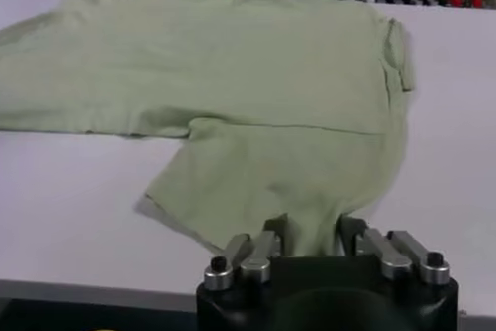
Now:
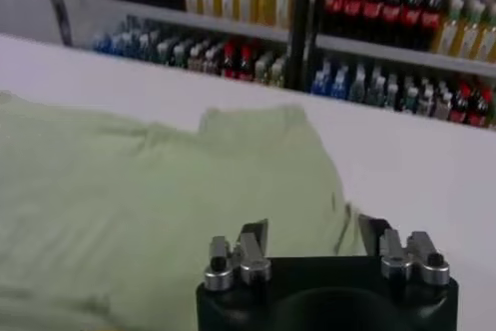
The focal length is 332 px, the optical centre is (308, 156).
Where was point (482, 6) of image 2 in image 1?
out of view
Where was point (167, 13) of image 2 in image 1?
out of view
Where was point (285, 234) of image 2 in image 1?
[346, 65]
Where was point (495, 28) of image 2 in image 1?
out of view
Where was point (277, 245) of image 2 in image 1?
[342, 73]
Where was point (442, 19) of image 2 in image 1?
out of view
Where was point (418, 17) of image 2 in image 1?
out of view
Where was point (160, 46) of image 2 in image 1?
out of view
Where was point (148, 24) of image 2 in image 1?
out of view
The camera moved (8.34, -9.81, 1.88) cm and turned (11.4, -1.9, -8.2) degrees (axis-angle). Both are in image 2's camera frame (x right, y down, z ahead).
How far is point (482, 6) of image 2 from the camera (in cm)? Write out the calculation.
Same point in image 1: out of view, so can't triangulate
Estimated depth ≈ 113.7 cm
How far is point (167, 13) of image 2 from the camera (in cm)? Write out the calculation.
Same point in image 1: out of view, so can't triangulate
Estimated depth ≈ 129.6 cm
